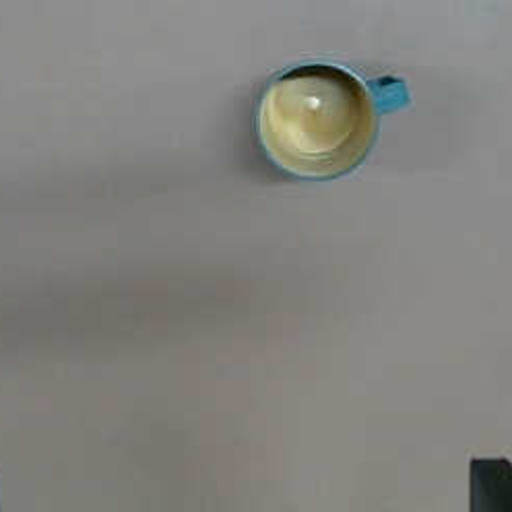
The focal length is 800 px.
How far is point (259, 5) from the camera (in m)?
0.616
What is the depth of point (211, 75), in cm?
62.6
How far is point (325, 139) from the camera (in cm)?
61.4
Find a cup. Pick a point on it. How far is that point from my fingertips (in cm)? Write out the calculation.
Where the fingertips would meet: pixel (235, 475), depth ≈ 16.4 cm
Cup: pixel (316, 114), depth ≈ 61.3 cm
Ahead = object depth - fingertip depth = 61.3 - 16.4 = 44.9 cm
Right of the fingertips ≈ 3.3 cm
Down from the fingertips ≈ -11.4 cm
Straight-line distance = √(ahead² + right² + down²) = √(44.9² + 3.3² + (-11.4)²) = 46.4 cm
